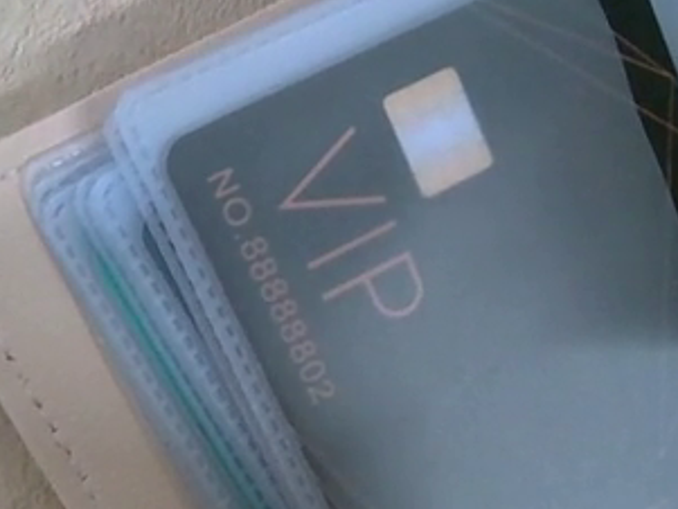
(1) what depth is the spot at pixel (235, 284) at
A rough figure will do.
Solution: Approximately 87 mm
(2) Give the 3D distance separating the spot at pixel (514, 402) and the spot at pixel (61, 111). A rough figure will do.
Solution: Approximately 58 mm
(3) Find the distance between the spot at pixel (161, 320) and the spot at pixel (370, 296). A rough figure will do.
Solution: Approximately 22 mm
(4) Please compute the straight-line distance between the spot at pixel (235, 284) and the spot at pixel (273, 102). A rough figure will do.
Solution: Approximately 19 mm
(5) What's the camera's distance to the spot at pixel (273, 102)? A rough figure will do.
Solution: Approximately 88 mm
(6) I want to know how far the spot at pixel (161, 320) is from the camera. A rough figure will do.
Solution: Approximately 88 mm
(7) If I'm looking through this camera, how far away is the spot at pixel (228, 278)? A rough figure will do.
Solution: Approximately 87 mm
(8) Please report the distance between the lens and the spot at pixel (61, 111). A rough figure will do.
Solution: Approximately 94 mm
